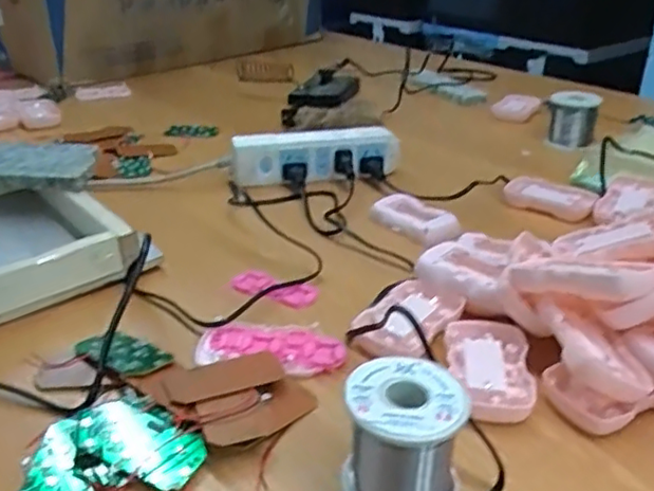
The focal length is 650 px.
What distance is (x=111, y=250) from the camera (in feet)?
1.73

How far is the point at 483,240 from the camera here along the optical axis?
1.951ft

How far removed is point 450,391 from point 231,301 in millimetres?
253

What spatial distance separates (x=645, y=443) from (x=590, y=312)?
93mm

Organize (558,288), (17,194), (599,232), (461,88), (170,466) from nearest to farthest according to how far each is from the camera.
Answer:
1. (170,466)
2. (558,288)
3. (599,232)
4. (17,194)
5. (461,88)

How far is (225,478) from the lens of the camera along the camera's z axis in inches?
14.25

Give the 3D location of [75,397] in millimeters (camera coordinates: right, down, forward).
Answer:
(-165, 99, 426)

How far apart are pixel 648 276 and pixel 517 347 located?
0.314ft

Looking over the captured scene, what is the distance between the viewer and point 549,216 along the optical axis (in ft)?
2.25

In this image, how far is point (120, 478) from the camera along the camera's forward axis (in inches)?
13.89

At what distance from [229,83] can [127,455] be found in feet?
2.78

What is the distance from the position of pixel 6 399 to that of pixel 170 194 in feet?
1.15

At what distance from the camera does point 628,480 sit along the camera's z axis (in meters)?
0.36

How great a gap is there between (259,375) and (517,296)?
188mm

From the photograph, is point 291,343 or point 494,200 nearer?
point 291,343

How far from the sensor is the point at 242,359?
17.41 inches

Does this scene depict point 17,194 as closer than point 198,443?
No

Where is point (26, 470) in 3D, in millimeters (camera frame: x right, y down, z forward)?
(-166, 124, 360)

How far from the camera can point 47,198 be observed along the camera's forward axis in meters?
0.62

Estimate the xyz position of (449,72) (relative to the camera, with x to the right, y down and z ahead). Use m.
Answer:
(0.230, -0.324, 1.219)

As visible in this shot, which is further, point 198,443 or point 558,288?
point 558,288

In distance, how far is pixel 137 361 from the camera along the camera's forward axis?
44.0 cm

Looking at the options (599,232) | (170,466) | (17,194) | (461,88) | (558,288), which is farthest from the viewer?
(461,88)
